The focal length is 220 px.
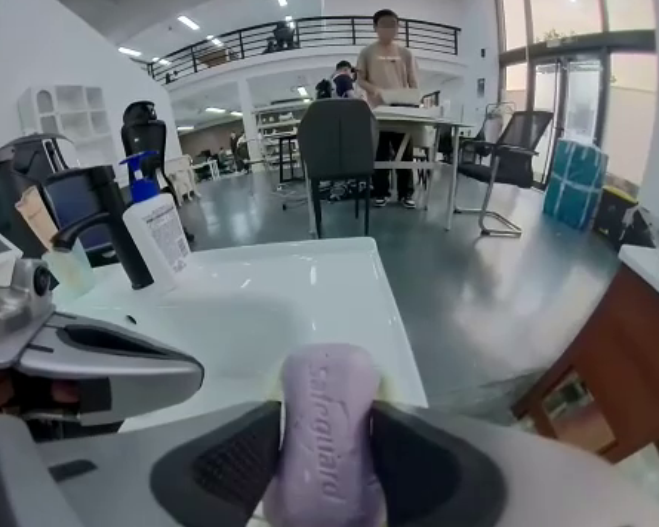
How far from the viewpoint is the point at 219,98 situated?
4413 millimetres

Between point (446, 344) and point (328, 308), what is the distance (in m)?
0.680

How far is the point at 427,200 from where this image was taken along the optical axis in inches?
75.26

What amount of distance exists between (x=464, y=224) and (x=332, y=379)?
189.8cm

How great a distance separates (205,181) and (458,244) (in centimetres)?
509.0

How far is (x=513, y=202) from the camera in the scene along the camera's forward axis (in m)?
2.215

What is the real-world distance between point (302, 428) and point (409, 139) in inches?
71.57

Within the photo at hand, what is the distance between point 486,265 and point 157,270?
1.403 metres

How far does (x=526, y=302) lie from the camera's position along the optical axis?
84.9 centimetres

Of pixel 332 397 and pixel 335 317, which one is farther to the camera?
pixel 335 317

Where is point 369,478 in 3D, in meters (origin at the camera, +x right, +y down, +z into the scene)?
(0.017, 0.088, 0.067)

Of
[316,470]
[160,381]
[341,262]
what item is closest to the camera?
[316,470]

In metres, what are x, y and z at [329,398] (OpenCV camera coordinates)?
(0.000, 0.057, 0.084)

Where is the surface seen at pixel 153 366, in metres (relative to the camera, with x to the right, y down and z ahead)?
(-0.096, 0.053, 0.094)

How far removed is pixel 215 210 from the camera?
2464 millimetres

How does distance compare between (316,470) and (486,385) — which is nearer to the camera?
(316,470)

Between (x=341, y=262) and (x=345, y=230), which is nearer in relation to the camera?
(x=341, y=262)

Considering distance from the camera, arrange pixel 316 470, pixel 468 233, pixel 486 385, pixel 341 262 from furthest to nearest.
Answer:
pixel 468 233, pixel 486 385, pixel 341 262, pixel 316 470

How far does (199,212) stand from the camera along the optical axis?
2528mm

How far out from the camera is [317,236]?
5.009 ft

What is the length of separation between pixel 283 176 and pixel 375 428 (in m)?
3.956

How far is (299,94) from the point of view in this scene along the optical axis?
4.715 m

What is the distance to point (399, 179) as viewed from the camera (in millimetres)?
2014
